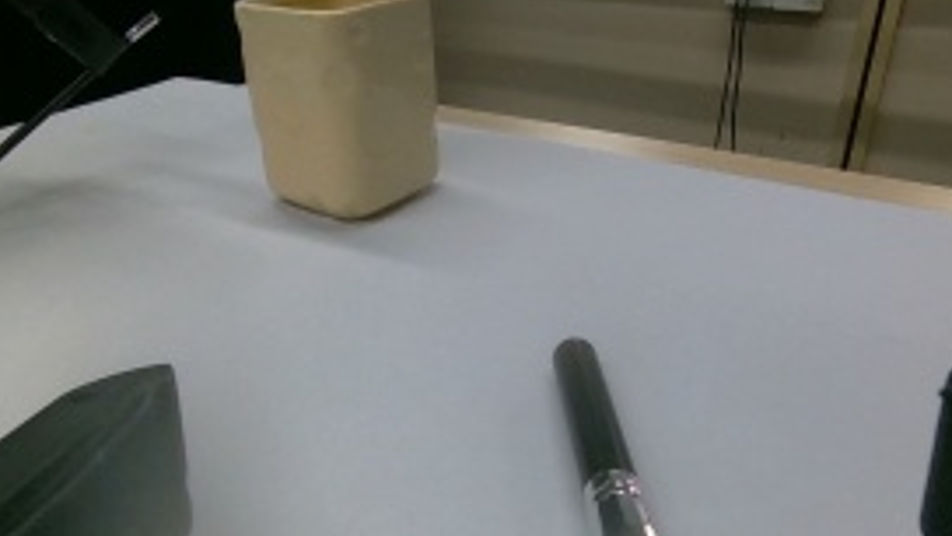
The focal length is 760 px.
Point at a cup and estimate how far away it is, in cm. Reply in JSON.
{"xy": [334, 33], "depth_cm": 35.6}
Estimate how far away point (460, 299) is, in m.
0.341
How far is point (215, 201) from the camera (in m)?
0.448
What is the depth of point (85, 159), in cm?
52.1
